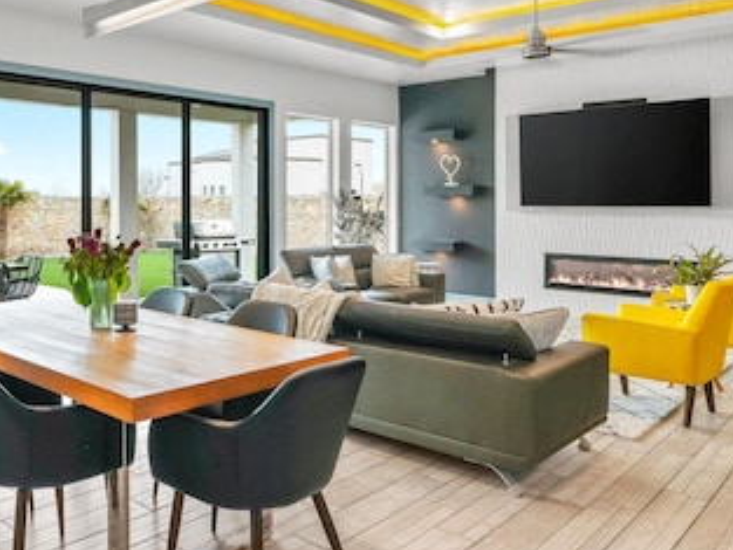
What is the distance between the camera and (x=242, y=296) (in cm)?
614

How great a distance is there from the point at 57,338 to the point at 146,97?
448 cm

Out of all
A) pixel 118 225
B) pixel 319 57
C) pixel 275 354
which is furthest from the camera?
pixel 319 57

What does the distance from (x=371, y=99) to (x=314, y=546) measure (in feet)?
24.0

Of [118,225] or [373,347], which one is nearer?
[373,347]

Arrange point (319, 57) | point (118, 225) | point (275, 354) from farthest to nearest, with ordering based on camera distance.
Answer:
point (319, 57) > point (118, 225) > point (275, 354)

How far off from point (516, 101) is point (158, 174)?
426cm

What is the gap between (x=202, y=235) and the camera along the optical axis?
739 centimetres

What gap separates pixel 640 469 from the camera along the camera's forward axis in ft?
12.5

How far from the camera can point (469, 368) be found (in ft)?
11.2

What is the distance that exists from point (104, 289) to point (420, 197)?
7147 mm

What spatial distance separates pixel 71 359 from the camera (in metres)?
2.29

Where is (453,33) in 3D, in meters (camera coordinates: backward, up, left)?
(-8.17, 2.67, -0.91)

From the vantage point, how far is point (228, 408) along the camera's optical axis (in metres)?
2.74

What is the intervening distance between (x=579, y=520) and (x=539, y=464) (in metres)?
0.55

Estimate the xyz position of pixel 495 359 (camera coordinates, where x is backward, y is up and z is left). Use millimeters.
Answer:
(-3484, -376, -555)

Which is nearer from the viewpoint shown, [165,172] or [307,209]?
[165,172]

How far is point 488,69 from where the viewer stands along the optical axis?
894cm

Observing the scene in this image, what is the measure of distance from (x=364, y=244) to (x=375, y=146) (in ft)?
6.44

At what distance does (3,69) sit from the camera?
5158 millimetres

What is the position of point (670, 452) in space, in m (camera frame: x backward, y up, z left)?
(-4.09, -0.89, -1.49)

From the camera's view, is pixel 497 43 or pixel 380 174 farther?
pixel 380 174

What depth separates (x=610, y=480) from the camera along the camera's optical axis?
363 cm
